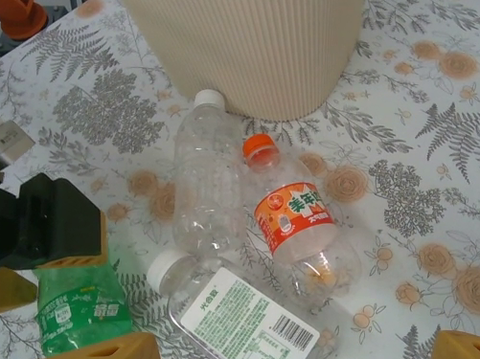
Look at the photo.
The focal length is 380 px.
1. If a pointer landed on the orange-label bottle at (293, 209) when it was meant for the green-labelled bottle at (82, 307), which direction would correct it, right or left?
Left
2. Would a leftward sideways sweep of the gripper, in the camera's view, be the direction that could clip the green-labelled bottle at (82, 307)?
Yes
